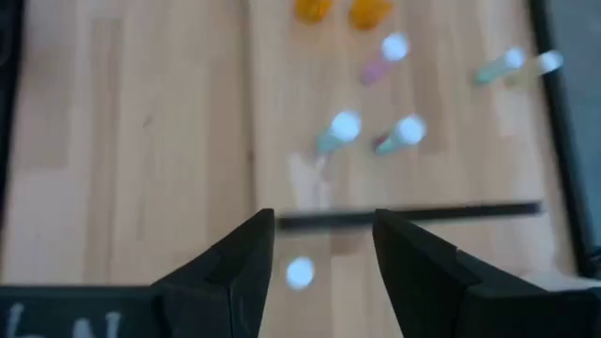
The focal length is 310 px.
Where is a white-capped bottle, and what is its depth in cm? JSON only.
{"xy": [300, 273], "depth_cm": 28.9}
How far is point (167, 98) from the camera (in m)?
0.346
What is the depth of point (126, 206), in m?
0.319
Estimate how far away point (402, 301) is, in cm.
8.3
